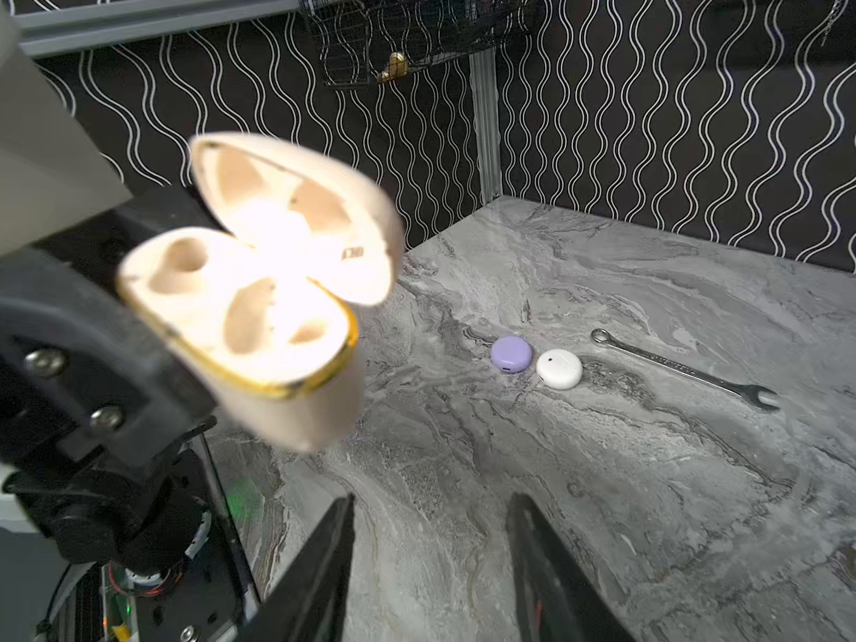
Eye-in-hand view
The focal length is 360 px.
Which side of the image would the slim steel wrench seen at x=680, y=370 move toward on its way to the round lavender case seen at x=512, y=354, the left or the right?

left

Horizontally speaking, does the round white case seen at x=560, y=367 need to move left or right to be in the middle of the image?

left

